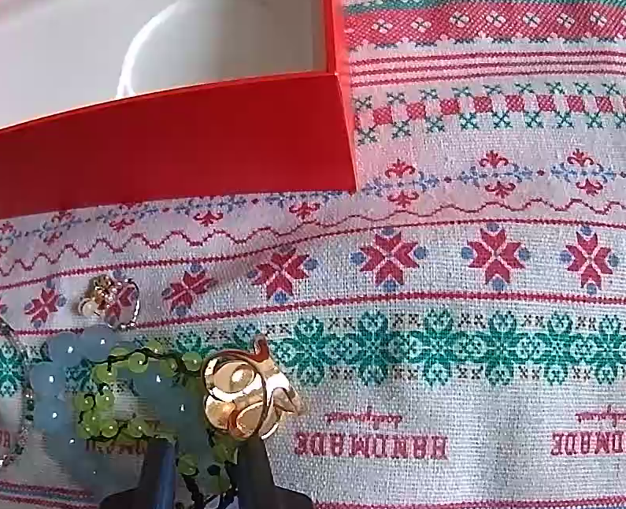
Depth estimate for point x=144, y=112, please.
Answer:
10.4 cm.
Camera distance of point x=445, y=54?
Answer:
15.7 cm.
distance camera point x=329, y=365
Answer:
12.7 cm.
the depth at point x=105, y=279?
Answer:
14.4 cm.
Is point x=5, y=210 more remote from the camera than point x=387, y=499?
Answer:
Yes.
